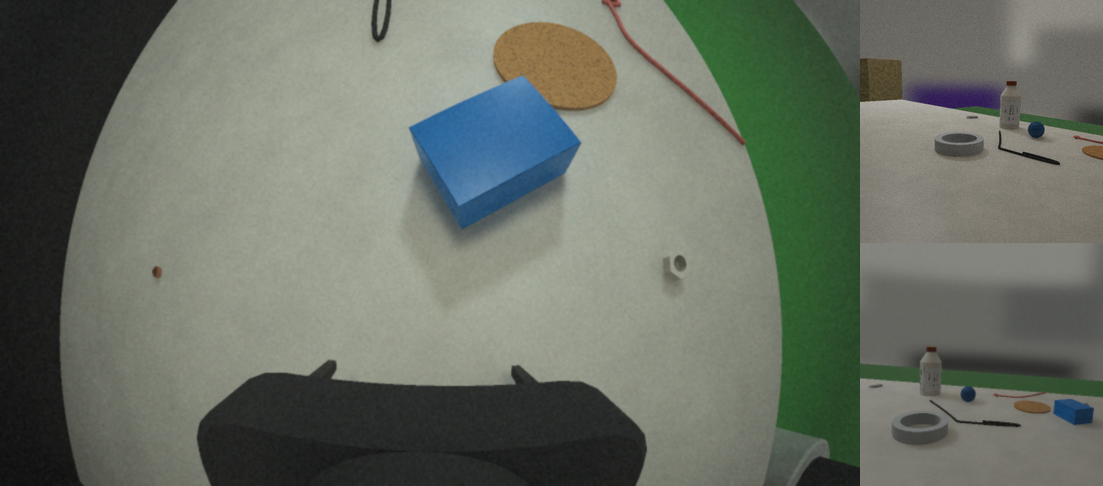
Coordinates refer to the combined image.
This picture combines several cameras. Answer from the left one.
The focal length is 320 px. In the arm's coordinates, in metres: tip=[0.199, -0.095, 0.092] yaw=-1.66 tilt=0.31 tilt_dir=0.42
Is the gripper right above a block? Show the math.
Block: at (494, 149)
Where the gripper would land: (431, 363)
Offset right in the image ≈ 0.033 m
Offset up in the image ≈ 0.105 m
Image right, in the arm's axes = (cos(yaw), sin(yaw)) = (cos(-1.66), sin(-1.66)) = (-0.089, -0.996)
Image up, in the arm's axes = (-sin(yaw), cos(yaw)) = (0.996, -0.089)
Move = offset right × image right + offset up × image up = 0.033 × (-0.089, -0.996) + 0.105 × (0.996, -0.089) = (0.102, -0.042) m
Goal = tip + move = (0.199, -0.095) + (0.102, -0.042) = (0.301, -0.137) m
Distance to move = √(0.102² + (-0.042)²) = 0.110 m
Lined up (within 0.02 m)? 0.110 ≥ 0.02, so no
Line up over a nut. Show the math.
Nut: at (682, 265)
Where the gripper would land: (431, 363)
Offset right in the image ≈ 0.153 m
Offset up in the image ≈ 0.051 m
Image right, in the arm's axes = (cos(yaw), sin(yaw)) = (cos(-1.66), sin(-1.66)) = (-0.089, -0.996)
Image up, in the arm's axes = (-sin(yaw), cos(yaw)) = (0.996, -0.089)
Move = offset right × image right + offset up × image up = 0.153 × (-0.089, -0.996) + 0.051 × (0.996, -0.089) = (0.037, -0.157) m
Goal = tip + move = (0.199, -0.095) + (0.037, -0.157) = (0.236, -0.252) m
Distance to move = √(0.037² + (-0.157)²) = 0.161 m
Lined up before the move (within 0.02 m)? 0.161 ≥ 0.02, so no
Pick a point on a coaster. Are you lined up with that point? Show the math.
Coaster: at (557, 63)
Where the gripper would land: (431, 363)
Offset right in the image ≈ 0.089 m
Offset up in the image ≈ 0.202 m
Image right, in the arm's axes = (cos(yaw), sin(yaw)) = (cos(-1.66), sin(-1.66)) = (-0.089, -0.996)
Image up, in the arm's axes = (-sin(yaw), cos(yaw)) = (0.996, -0.089)
Move = offset right × image right + offset up × image up = 0.089 × (-0.089, -0.996) + 0.202 × (0.996, -0.089) = (0.193, -0.107) m
Goal = tip + move = (0.199, -0.095) + (0.193, -0.107) = (0.392, -0.202) m
Distance to move = √(0.193² + (-0.107)²) = 0.221 m
Lined up (within 0.02 m)? 0.221 ≥ 0.02, so no
